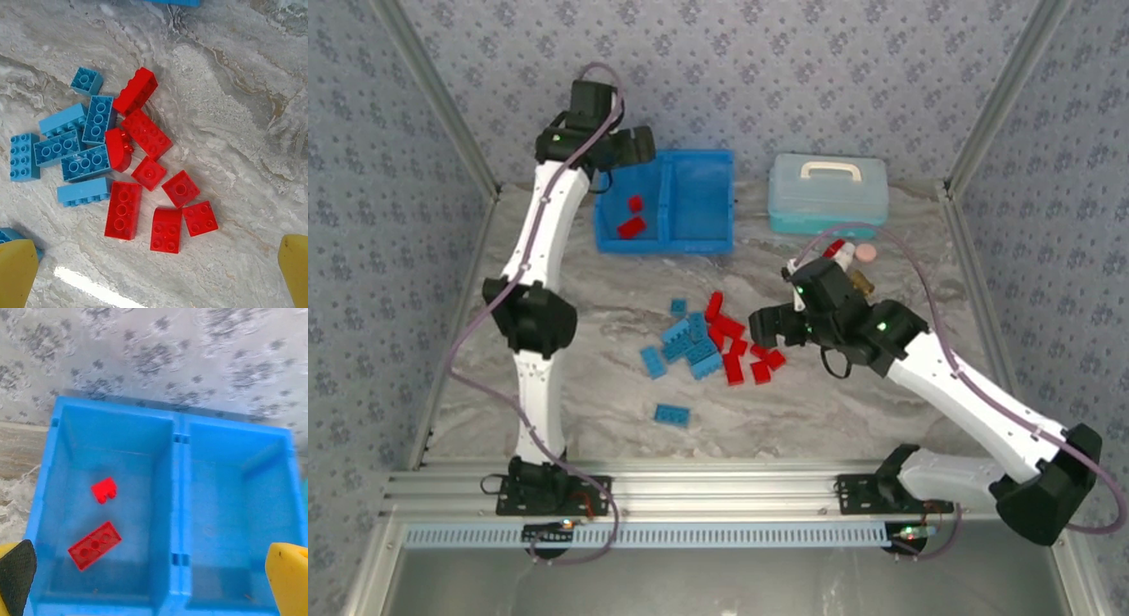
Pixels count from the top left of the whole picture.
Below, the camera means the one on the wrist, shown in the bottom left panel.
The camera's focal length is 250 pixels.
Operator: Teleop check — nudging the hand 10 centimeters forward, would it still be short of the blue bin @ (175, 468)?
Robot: yes
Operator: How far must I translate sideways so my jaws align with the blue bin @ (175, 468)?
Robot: Just about 3.1 centimeters to the right.
